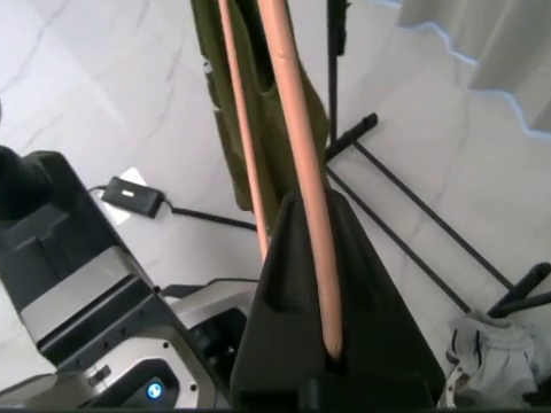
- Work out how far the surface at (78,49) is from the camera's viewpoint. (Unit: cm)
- The surface at (78,49) sits about 175.7 cm away.
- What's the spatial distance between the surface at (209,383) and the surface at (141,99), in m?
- roughly 1.410 m
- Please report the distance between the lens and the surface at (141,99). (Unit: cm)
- I'd say 157.7 cm.
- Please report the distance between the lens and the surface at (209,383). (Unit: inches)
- Roughly 17.2 in from the viewpoint.
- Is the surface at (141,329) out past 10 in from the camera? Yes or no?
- yes
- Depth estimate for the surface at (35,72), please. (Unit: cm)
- Estimated at 174.0 cm.
